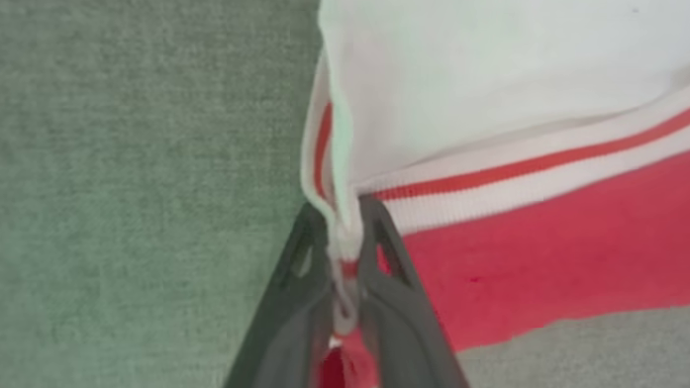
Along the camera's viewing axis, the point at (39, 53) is 3.3 in out.
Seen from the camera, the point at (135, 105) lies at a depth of 3.6 in.
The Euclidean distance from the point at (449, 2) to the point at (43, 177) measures 3.4 in.
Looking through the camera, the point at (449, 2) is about 3.7 in away.
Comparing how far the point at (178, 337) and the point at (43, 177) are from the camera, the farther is the point at (178, 337).
